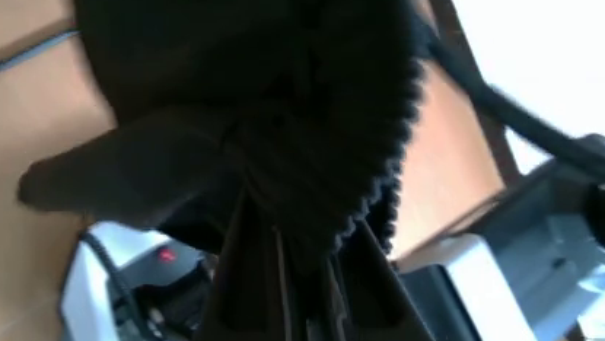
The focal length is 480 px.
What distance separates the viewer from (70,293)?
2.856 ft

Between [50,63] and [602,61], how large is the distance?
4.751ft

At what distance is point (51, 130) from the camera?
3.554 feet

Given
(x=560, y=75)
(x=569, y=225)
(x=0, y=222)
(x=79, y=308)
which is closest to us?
(x=569, y=225)

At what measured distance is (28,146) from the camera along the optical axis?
3.469 ft

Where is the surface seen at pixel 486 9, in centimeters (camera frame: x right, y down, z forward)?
(56.0, -49.5, 156.3)

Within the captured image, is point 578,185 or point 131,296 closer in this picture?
point 578,185

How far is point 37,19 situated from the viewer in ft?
3.524

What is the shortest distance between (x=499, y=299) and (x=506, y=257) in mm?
41

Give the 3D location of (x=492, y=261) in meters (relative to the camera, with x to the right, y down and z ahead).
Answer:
(0.175, 0.086, 0.454)

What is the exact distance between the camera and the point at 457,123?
1.731 m

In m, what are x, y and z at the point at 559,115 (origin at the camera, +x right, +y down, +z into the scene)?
(0.797, -0.168, 1.582)

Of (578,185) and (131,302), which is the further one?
(131,302)

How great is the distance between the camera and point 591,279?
1.692 ft

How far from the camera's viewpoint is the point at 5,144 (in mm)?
1034

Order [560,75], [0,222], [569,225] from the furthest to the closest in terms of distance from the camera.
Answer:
1. [560,75]
2. [0,222]
3. [569,225]

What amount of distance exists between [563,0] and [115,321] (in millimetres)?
1403

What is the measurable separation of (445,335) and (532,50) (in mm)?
1317

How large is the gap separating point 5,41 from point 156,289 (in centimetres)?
66.5

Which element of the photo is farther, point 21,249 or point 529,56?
point 529,56

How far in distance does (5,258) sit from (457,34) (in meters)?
1.522

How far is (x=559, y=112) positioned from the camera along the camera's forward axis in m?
1.579

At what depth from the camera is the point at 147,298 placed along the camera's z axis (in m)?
0.992
